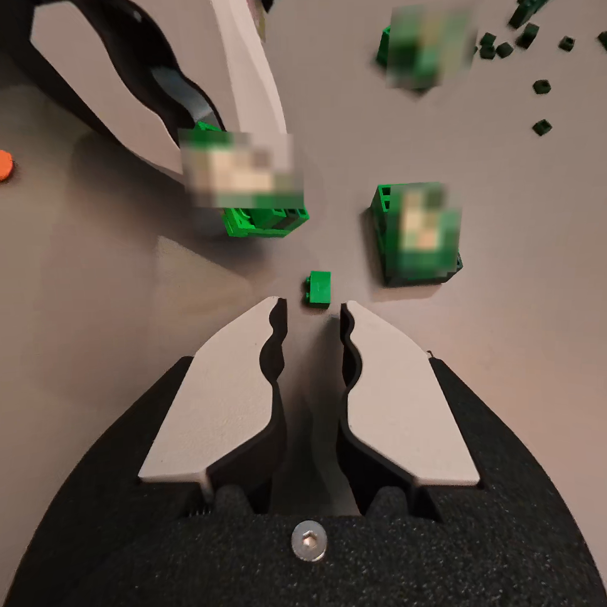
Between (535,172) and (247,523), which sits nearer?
(247,523)

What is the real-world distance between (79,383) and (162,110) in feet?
0.379

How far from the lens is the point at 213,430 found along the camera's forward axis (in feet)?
0.229

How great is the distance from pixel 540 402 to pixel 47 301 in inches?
9.29

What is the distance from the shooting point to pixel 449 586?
0.041m

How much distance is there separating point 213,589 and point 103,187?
0.602 feet

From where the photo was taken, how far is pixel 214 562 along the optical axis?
1.73 inches

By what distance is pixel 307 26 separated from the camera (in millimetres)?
215

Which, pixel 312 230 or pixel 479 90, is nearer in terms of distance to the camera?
pixel 312 230

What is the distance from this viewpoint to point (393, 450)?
6.5 cm

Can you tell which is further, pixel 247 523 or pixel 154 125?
pixel 154 125

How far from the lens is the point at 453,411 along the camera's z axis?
0.242 feet

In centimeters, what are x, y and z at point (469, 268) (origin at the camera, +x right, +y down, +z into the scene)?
(8.9, -1.7, 16.5)

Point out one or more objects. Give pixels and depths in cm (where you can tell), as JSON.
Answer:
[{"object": "single small green brick", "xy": [319, 289], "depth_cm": 14.8}, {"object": "green block build", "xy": [383, 213]}, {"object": "assembly", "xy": [263, 221], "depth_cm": 11.8}]

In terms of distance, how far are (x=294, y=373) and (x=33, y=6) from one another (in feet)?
0.523

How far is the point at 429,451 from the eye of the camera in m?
0.064

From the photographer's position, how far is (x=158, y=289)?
0.151m

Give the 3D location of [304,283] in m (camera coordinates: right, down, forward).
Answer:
(0.000, -0.008, 0.157)
